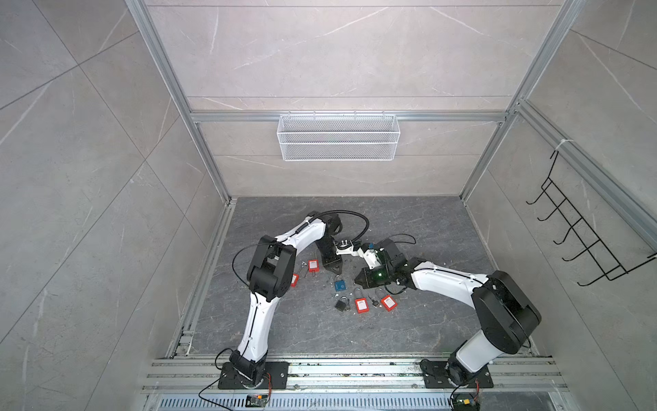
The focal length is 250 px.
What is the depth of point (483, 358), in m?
0.571
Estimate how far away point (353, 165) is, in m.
1.129
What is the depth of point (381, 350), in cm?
80.0
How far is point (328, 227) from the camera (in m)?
0.768
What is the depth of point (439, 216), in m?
1.160
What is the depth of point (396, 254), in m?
0.725
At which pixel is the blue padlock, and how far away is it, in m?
(340, 285), 0.930 m
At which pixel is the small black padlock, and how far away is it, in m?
(341, 304), 0.892 m
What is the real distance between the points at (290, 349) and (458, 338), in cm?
55.4
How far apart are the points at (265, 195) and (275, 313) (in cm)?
61.0
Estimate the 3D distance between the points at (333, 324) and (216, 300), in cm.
43.5
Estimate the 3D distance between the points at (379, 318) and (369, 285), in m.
0.166
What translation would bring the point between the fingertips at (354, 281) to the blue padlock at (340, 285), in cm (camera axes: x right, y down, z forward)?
-4.9, 2.6, 4.4
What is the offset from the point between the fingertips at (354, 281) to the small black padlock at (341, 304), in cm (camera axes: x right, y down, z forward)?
-4.7, 8.6, 0.6
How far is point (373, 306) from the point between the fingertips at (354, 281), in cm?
11.1
